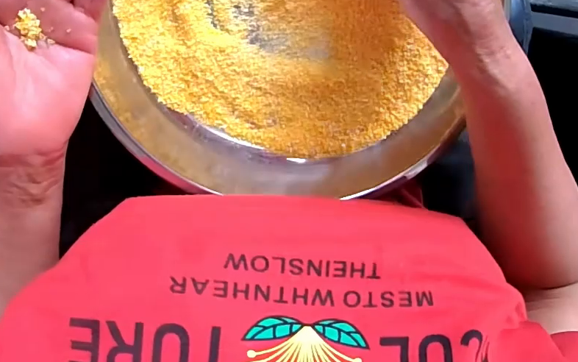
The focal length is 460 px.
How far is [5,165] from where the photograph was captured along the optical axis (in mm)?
194

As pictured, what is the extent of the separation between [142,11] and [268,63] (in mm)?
89

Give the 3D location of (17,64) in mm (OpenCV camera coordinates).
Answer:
(-129, -53, 183)

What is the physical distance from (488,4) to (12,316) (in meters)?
0.276

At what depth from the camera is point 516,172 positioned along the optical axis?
0.794 ft

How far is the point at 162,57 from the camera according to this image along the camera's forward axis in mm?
271

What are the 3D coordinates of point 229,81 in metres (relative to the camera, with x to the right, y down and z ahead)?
(-0.039, -0.064, 0.289)

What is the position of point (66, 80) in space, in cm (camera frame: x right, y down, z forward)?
(-10.7, -4.7, 19.6)

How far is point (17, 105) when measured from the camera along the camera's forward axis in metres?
0.183

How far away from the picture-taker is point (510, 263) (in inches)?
10.69

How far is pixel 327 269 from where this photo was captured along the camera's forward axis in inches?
8.55

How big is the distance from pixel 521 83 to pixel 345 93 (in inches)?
5.21

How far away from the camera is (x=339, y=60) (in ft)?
1.001

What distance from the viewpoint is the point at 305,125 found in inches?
12.42

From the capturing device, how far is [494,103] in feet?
0.707
